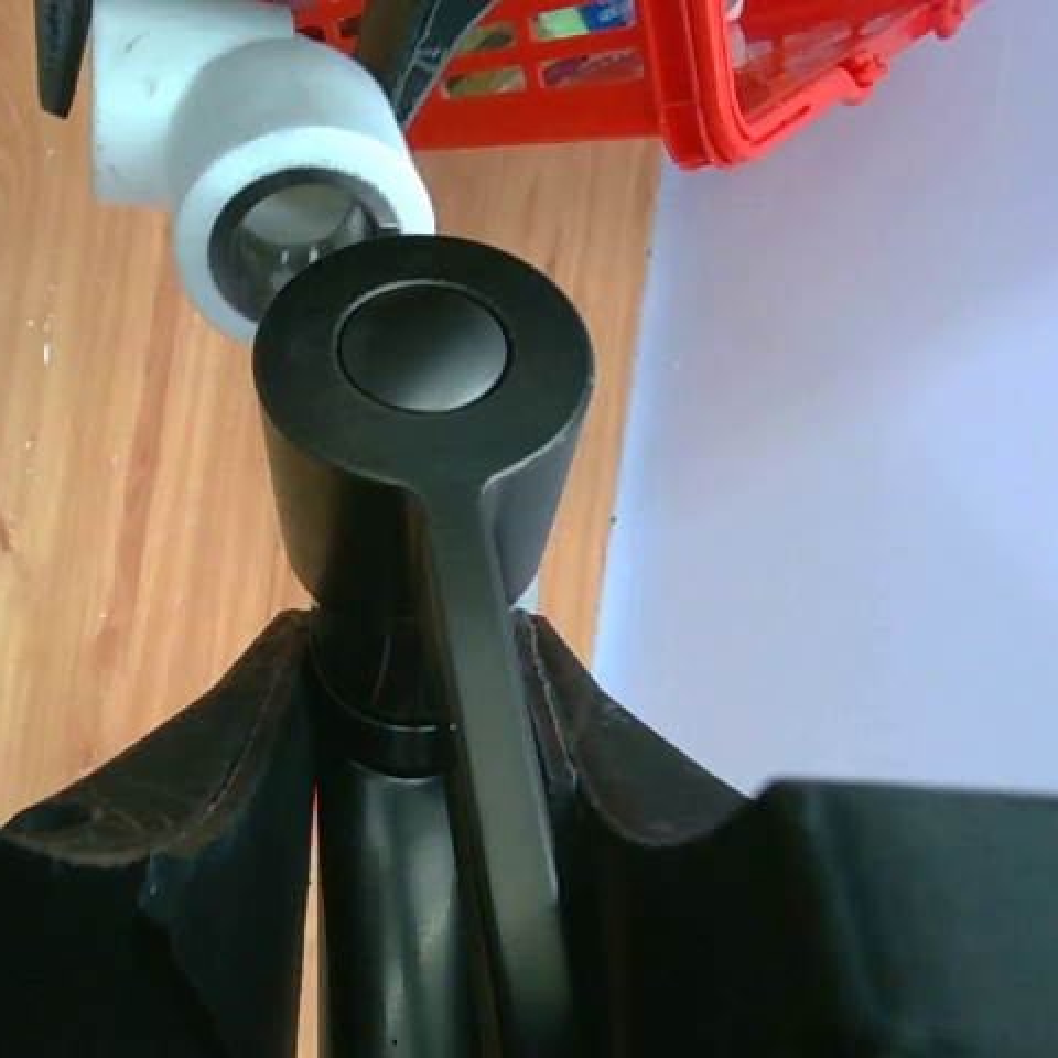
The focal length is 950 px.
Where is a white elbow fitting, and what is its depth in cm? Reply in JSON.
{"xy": [247, 142], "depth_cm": 12.1}
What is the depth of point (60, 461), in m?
0.394
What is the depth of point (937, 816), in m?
0.034
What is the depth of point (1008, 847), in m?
0.033
